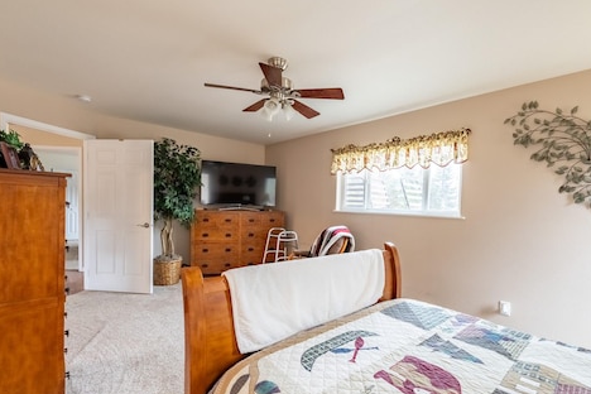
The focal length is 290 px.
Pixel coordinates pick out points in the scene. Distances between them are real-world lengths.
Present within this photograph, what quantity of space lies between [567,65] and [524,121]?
18.4 inches

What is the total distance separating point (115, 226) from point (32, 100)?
1537 mm

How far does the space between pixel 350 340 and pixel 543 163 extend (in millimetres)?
2272

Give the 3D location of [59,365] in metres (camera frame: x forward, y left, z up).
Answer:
(1.57, 1.20, -0.88)

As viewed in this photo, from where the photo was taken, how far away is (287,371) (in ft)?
3.25

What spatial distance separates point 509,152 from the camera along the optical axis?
2.46 meters

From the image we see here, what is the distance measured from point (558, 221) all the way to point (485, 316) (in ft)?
3.38

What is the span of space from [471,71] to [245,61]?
179 centimetres

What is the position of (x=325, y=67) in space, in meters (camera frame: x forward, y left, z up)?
(2.39, -0.26, 1.02)

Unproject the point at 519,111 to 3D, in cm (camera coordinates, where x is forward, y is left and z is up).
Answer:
(242, -196, 73)

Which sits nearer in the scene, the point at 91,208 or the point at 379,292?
the point at 379,292

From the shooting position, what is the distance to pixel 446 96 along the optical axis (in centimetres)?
281

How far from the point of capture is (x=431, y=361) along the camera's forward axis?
1.05 m

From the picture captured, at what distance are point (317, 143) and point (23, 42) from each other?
10.1 feet

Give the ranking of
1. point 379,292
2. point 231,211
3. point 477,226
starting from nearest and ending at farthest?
point 379,292 → point 477,226 → point 231,211

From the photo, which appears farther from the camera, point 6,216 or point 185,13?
point 185,13

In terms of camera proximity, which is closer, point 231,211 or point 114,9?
point 114,9

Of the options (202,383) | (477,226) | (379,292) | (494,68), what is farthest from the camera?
(477,226)

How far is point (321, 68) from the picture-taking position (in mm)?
2412

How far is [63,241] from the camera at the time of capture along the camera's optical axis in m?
1.59

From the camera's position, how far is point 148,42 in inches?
86.9

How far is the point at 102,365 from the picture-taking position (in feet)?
7.10

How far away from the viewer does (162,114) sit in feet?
12.8
